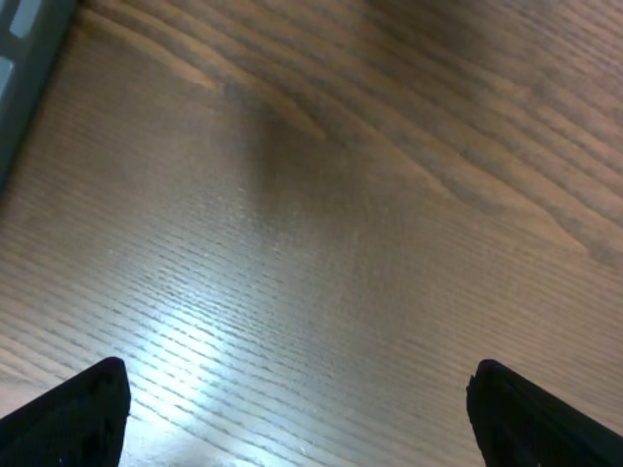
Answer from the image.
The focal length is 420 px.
Q1. Identify whichever of point (118, 422) and point (586, 84) lies farther from the camera. Reply in plain English.
A1. The more distant is point (586, 84).

Q2. Identify whichever of point (48, 437) and point (471, 210) lies farther from the camera. Reply in plain English.
A2. The more distant is point (471, 210).

Q3. How far apart, point to point, are point (510, 94) and point (151, 103)? Reply in plain English.
A3. Estimated: 7.5 inches.

Q4. Compute the depth of point (107, 225) in camera coordinates. Reply in plain English.
A4. Roughly 8.6 inches from the viewpoint.

Q5. Point (151, 103) — depth? Reply in plain English.
A5. I'd say 8.5 inches.

